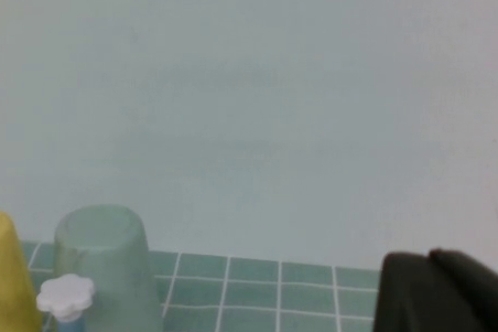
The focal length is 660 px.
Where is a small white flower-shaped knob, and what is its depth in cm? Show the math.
Location: (66, 296)
Opposite edges: (41, 290), (91, 305)
Apparent size = √((91 - 41)² + (305 - 290)²) = 52 px
Physical size ≈ 2.7 cm
Distance = focal length · physical size / apparent size = 660 · 2.7 / 52 = 34.3 cm
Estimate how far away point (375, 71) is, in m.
0.490
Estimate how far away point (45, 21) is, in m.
0.542
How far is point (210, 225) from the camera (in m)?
0.570
